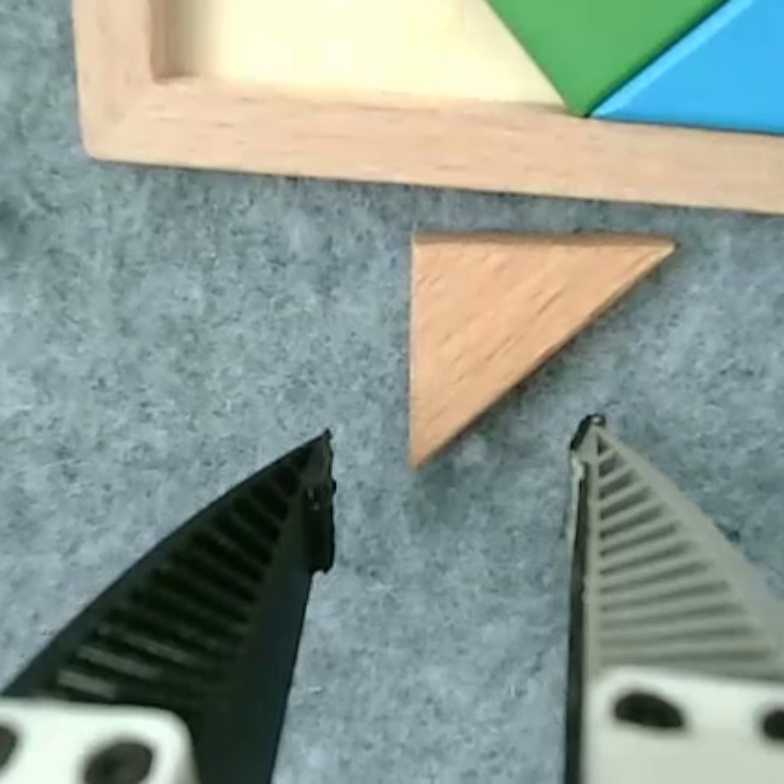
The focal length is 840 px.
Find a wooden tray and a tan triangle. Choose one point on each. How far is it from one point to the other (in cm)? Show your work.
Wooden tray: pixel (242, 36), depth ~ 10.7 cm
Tan triangle: pixel (498, 301), depth ~ 11.4 cm
Offset across the image ~ 4.7 cm
Depth offset = 11.4 - 10.7 = 0.7 cm
Distance = sqrt(offset across the image**2 + depth offset**2) = sqrt(4.7**2 + 0.7**2) = 4.8 cm
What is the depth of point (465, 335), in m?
0.116
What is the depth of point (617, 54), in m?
0.100
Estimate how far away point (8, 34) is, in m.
0.110
